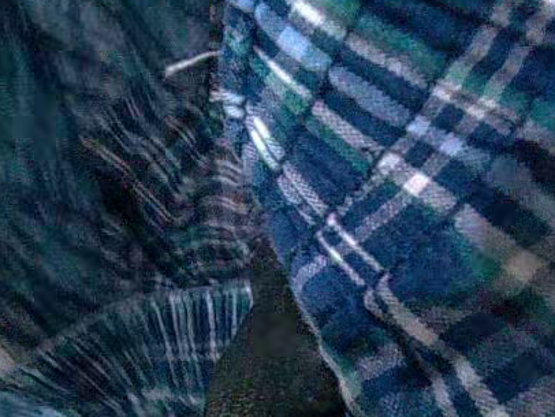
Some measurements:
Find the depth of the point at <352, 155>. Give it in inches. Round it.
3 inches
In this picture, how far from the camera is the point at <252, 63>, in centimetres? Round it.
7 centimetres
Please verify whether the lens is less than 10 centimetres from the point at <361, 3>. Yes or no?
yes
